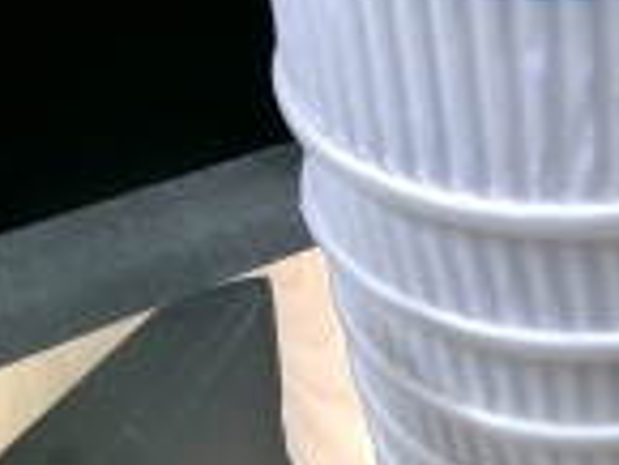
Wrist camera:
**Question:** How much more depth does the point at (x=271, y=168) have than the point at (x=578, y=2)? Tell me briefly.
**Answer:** The difference in camera distance, the point at (x=271, y=168) minus the point at (x=578, y=2), is 1630 mm.

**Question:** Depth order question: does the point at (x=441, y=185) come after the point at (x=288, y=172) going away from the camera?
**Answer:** no

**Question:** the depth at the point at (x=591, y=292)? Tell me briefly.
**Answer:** The distance from the camera to the point at (x=591, y=292) is 78 mm.

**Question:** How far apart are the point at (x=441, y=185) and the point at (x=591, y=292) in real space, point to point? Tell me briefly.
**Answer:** Going straight from the point at (x=441, y=185) to the point at (x=591, y=292) covers 16 mm.

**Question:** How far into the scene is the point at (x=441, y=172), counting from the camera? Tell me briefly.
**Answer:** The point at (x=441, y=172) lies at roughly 82 mm from the camera.

